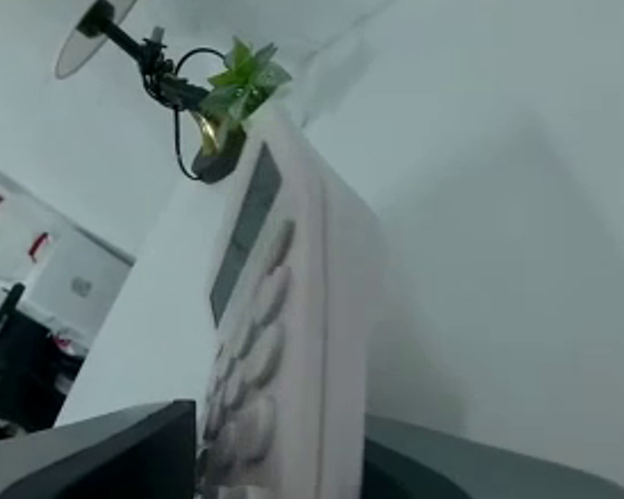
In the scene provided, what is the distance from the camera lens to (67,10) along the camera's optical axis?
0.215 metres

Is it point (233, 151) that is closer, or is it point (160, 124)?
point (233, 151)

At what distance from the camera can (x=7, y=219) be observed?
2.622ft

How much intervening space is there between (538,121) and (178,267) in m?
0.320

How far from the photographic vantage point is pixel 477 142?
17.0 cm

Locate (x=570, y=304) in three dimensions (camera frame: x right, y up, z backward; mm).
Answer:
(88, -19, -107)

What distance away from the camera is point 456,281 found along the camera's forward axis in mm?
141

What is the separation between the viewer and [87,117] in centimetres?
55.0

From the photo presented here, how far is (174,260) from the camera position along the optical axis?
1.153 ft

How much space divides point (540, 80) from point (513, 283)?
11.3 centimetres

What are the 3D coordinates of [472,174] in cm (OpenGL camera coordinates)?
(7.9, 3.6, -16.2)

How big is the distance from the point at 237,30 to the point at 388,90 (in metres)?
0.264

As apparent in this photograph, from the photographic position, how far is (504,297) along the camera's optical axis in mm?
125

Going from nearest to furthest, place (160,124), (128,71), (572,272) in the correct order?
(572,272) → (128,71) → (160,124)

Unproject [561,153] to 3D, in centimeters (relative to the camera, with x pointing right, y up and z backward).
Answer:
(10.9, 3.9, -13.4)

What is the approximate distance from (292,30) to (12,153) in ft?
2.741

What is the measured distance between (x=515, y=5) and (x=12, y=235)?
1.221 metres

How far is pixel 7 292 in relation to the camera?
1.002 metres

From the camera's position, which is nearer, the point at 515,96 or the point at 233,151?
the point at 515,96

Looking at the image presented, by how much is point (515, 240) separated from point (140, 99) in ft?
1.897

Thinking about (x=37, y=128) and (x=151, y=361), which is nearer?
(x=151, y=361)

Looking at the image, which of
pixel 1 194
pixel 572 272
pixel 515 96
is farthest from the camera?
pixel 1 194

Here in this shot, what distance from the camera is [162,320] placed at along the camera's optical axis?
0.298 m
